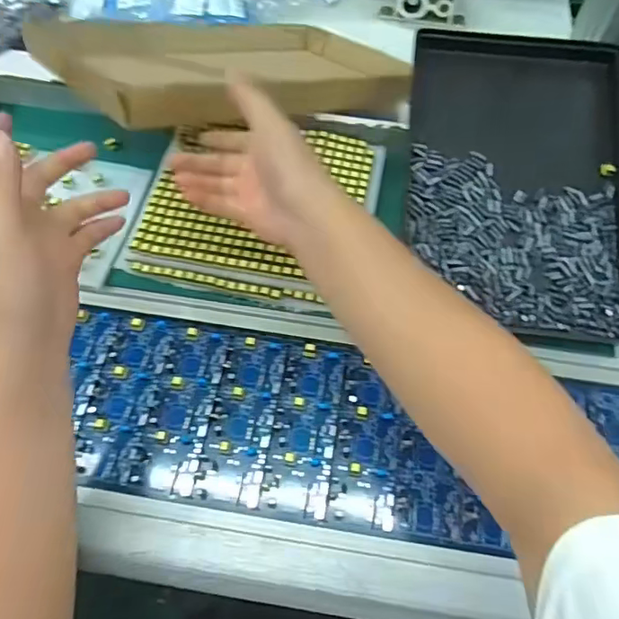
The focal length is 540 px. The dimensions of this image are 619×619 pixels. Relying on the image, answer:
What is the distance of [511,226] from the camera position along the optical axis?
46.6 centimetres

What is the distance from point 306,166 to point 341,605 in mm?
289

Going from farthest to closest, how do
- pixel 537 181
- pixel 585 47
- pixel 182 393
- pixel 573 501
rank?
pixel 537 181 > pixel 585 47 > pixel 182 393 > pixel 573 501

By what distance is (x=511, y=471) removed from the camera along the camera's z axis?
0.283 m

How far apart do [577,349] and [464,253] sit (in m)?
0.121

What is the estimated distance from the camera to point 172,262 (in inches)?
17.86

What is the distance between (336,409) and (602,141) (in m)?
0.375

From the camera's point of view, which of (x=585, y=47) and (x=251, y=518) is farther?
(x=585, y=47)

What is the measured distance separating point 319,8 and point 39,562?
0.776m

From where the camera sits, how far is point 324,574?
38.1cm

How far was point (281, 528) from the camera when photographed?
1.311 feet

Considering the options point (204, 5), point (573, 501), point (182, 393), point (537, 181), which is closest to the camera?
point (573, 501)

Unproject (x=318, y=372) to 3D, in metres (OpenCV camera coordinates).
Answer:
(0.008, 0.051, 0.450)

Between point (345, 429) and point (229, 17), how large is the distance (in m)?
0.613

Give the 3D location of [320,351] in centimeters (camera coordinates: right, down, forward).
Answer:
(0.9, 3.4, 45.6)

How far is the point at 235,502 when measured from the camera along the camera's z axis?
0.411 meters

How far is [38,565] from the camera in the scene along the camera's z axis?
32.5 cm

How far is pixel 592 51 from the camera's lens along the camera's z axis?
49.8 centimetres

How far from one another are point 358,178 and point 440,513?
0.284 meters

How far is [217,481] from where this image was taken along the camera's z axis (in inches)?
16.44

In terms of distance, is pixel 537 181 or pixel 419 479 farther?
pixel 537 181

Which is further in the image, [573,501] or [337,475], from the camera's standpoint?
[337,475]

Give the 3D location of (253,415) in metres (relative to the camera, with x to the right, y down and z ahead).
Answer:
(-0.044, 0.082, 0.436)
